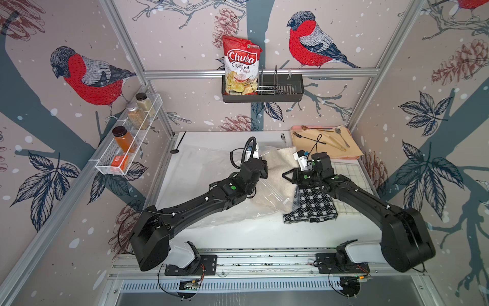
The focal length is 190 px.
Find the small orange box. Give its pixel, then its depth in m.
(119, 161), 0.684 m
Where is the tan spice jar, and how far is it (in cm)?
(137, 118), 76.6 cm
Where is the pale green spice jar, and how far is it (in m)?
(143, 102), 0.819 m
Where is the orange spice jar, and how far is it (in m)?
(125, 138), 0.675 m
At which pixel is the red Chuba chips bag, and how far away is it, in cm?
(241, 55), 79.5 cm
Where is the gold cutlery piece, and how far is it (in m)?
(333, 139), 1.185 m
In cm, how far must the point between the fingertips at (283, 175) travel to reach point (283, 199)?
12.9
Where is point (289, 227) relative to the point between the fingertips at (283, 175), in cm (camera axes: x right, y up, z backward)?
2.7, -23.9, 0.3
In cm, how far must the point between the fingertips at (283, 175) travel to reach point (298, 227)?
24.7
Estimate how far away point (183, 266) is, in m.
0.613
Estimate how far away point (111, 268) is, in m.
0.748
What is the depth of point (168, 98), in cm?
109.8
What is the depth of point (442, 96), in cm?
65.0
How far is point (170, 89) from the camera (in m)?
1.039
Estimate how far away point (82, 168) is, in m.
0.619
